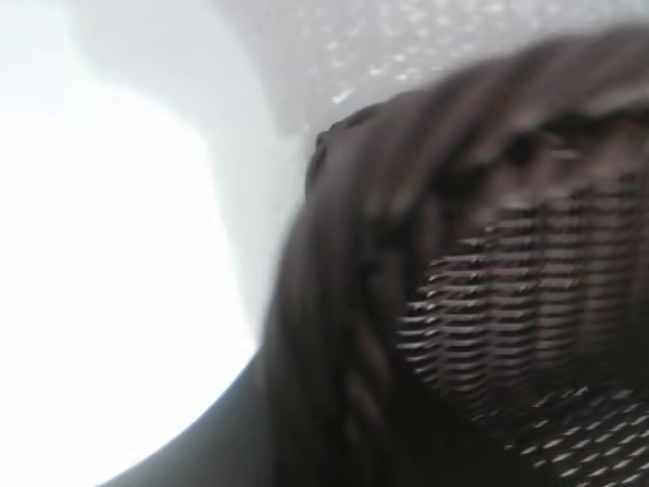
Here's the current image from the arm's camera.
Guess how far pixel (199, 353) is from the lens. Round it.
Pixel (199, 353) sits about 18 centimetres away.
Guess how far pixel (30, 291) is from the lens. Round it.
Pixel (30, 291) sits about 16 centimetres away.
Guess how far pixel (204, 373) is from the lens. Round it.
Pixel (204, 373) sits about 18 centimetres away.
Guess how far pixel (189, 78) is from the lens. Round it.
Pixel (189, 78) sits about 15 centimetres away.
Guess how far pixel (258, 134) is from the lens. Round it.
Pixel (258, 134) sits about 16 centimetres away.
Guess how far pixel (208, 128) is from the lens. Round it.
Pixel (208, 128) sits about 15 centimetres away.
